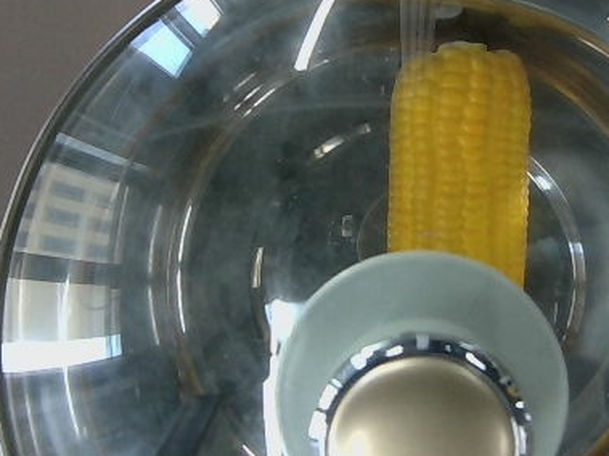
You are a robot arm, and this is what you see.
The distance from the fingertips to the lid at pixel <203, 180> is 5 inches.
The along-axis distance from the fingertips to the corn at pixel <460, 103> works out to 3 inches.
